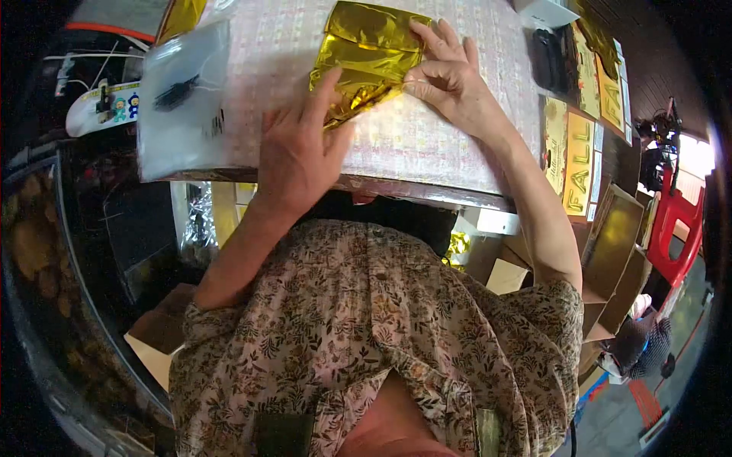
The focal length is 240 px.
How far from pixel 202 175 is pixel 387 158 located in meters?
0.283

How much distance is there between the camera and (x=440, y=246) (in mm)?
548

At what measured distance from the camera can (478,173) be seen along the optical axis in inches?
11.23

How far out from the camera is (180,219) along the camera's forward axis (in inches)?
38.64

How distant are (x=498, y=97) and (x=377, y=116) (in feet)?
0.583

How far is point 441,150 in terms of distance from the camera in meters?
0.282

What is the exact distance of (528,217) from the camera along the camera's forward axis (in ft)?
0.804

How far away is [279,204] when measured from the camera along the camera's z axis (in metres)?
0.222

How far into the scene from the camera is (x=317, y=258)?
0.301 meters

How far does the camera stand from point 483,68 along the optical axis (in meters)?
0.238

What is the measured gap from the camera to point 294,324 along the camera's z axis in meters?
0.216

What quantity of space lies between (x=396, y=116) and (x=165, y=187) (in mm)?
1223

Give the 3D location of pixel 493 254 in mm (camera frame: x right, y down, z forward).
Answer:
(596, 119, 933)

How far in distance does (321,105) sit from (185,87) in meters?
0.272

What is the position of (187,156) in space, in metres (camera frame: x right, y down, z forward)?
(-0.273, -0.113, 0.285)

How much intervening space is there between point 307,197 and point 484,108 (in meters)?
0.212

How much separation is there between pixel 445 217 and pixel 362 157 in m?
0.317

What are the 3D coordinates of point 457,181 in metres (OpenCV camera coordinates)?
(0.128, -0.061, 0.290)
